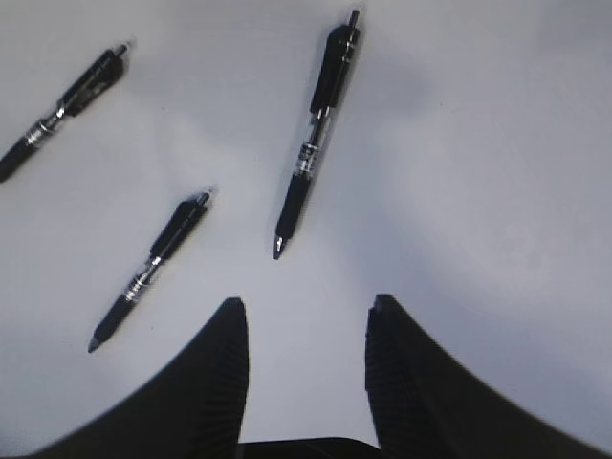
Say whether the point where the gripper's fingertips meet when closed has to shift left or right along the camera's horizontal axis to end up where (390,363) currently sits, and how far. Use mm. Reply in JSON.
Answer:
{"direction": "right", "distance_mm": 18}

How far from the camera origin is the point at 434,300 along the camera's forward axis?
0.912 ft

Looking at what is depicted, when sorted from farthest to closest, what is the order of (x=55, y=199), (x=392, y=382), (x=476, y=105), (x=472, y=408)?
1. (x=55, y=199)
2. (x=476, y=105)
3. (x=392, y=382)
4. (x=472, y=408)

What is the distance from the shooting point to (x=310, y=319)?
298mm

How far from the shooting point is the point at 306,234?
0.288 m

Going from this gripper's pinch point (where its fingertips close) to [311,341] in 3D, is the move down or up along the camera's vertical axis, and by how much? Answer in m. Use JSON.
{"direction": "down", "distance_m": 0.058}

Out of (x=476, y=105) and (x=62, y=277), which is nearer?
(x=476, y=105)

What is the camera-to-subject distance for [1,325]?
35.4 centimetres

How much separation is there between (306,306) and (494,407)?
0.230 m

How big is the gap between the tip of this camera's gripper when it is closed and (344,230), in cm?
16.3

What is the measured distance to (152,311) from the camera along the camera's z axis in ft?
1.058

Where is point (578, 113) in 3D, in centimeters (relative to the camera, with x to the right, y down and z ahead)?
(13.8, -5.0, 24.2)

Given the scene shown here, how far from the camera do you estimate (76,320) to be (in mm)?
338

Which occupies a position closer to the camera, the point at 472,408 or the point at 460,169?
the point at 472,408

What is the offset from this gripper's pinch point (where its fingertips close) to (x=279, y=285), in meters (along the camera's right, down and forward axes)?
(-0.017, 0.022, 0.177)

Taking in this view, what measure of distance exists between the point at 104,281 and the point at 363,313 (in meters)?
0.179

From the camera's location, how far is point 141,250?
31.4 centimetres

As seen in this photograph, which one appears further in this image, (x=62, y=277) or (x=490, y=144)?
(x=62, y=277)

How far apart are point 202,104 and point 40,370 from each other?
0.239 metres

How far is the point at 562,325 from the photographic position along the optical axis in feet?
0.868

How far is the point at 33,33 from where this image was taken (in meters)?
0.302

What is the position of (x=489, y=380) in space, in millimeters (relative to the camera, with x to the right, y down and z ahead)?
(107, 100, 280)

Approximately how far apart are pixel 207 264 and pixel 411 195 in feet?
0.451

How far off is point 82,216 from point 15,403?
17.0 cm

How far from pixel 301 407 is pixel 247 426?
4.3cm

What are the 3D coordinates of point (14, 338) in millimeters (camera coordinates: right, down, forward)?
(-219, 96, 354)

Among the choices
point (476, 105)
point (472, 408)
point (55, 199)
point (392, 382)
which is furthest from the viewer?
point (55, 199)
